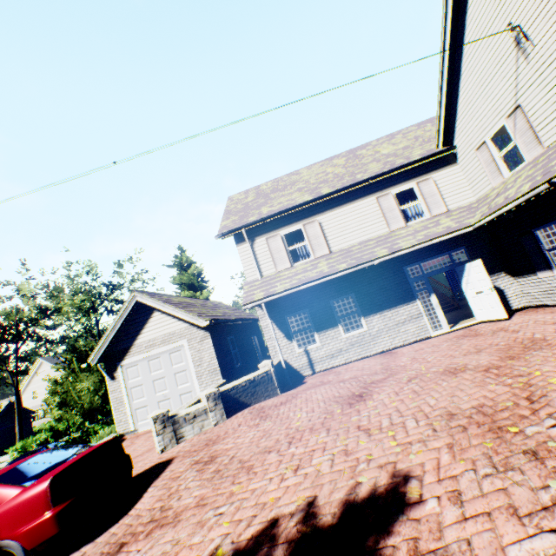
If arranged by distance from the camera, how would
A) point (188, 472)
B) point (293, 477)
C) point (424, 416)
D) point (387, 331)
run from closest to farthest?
point (293, 477), point (424, 416), point (188, 472), point (387, 331)

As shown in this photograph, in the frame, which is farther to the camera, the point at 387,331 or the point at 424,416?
the point at 387,331

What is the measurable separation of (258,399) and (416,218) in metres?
9.69

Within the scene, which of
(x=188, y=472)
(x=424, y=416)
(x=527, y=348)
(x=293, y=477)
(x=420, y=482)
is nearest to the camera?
(x=420, y=482)

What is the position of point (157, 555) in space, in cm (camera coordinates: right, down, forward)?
(-134, 310, 311)

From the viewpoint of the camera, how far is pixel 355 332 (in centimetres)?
1130

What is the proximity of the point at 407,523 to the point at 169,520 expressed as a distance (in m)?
3.10

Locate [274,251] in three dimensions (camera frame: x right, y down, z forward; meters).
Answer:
(-0.17, -1.16, 12.16)

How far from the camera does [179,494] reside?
4.35 m

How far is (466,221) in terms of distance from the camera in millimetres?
10289

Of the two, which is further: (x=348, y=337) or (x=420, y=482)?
(x=348, y=337)

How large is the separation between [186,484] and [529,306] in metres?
13.3

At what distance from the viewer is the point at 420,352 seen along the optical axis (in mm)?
9055

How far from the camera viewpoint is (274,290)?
10922mm

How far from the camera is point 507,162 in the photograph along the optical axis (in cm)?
1135

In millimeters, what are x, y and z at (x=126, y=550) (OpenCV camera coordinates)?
(-1878, 3373, 3443)

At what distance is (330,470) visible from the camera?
11.8ft

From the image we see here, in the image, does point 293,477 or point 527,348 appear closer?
point 293,477

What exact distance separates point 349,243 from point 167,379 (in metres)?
9.93

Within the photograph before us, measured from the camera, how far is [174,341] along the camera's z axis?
40.7 ft

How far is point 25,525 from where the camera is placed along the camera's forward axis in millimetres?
3941

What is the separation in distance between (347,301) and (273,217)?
4.84m

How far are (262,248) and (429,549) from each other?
10978 millimetres
